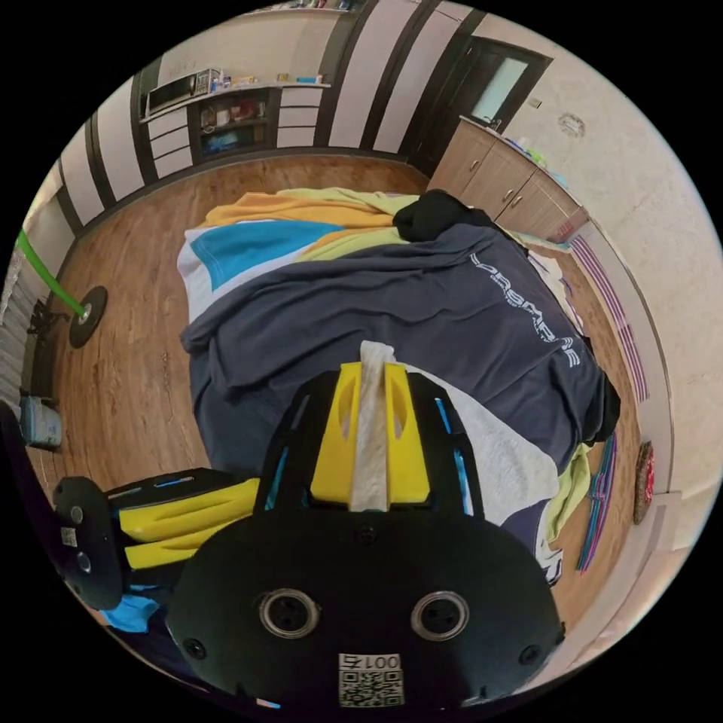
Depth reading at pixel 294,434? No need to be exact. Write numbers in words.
eight centimetres
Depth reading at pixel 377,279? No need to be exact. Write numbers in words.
twenty-four centimetres
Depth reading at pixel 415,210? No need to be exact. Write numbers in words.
thirty-two centimetres
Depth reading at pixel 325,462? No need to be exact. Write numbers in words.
seven centimetres
